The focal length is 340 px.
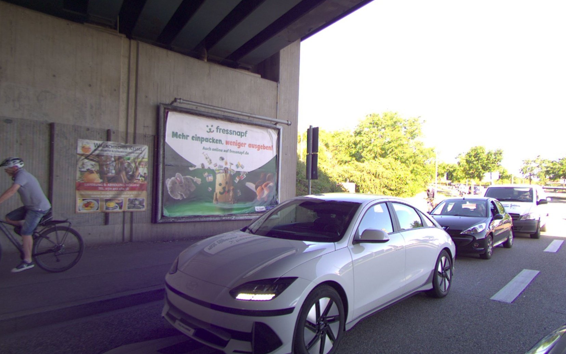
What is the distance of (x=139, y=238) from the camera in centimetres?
765

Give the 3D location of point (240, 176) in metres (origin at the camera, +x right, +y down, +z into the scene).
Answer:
(-1.20, -0.02, 9.47)

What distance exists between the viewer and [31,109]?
247 inches

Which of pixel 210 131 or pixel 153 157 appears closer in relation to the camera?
pixel 153 157

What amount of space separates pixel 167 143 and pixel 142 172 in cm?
88

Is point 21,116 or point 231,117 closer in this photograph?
point 21,116

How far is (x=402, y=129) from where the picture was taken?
56.5 meters

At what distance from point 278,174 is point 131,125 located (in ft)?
14.6

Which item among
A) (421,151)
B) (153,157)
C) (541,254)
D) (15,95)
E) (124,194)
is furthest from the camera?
(421,151)

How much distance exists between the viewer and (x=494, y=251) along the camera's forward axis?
828cm

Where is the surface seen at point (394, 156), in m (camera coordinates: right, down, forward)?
(18.60, -3.32, 58.34)

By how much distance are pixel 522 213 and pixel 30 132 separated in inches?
560

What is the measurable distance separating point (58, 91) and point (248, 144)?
4738mm

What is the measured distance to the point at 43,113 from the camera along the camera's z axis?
641 centimetres

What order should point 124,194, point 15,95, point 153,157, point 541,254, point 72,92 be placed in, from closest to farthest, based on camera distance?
point 15,95 → point 72,92 → point 124,194 → point 153,157 → point 541,254

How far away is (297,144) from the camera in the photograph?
1109cm

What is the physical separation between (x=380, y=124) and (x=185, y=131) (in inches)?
2163

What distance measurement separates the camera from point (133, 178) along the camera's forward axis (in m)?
7.54

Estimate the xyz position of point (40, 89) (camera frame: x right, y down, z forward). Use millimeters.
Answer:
(-4722, -1632, 6403)

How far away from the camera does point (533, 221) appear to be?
11773mm

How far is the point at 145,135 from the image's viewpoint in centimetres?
777

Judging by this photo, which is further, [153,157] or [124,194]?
[153,157]

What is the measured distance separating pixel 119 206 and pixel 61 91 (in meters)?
2.51
